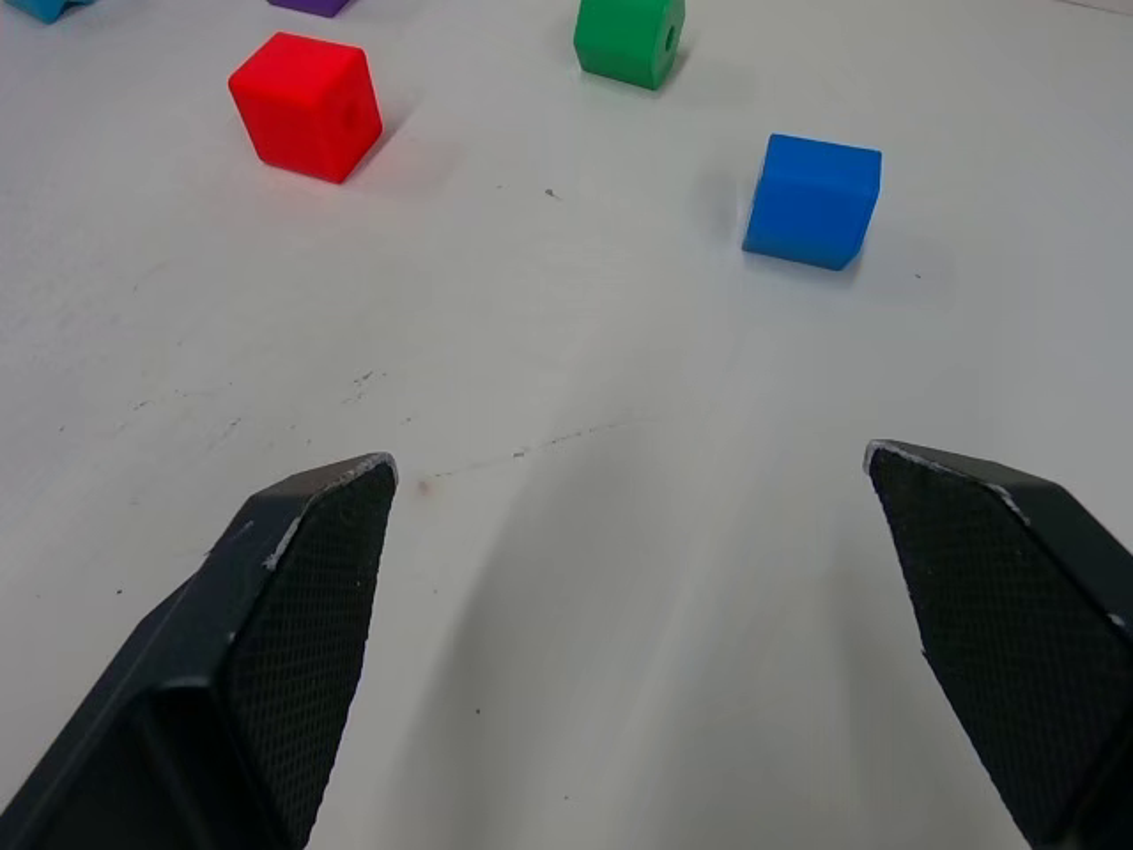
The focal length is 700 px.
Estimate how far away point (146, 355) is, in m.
0.178
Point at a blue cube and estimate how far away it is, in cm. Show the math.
Pixel: (813, 197)
Opposite edges: (801, 262), (826, 142)
Size in pixels = √((826 - 801)² + (262 - 142)²) = 123 px
Real size ≈ 3.0 cm
Depth = focal length · real size / size in pixels = 700 · 3.0 / 123 = 17.1 cm
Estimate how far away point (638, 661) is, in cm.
13.4
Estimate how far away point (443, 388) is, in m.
0.170
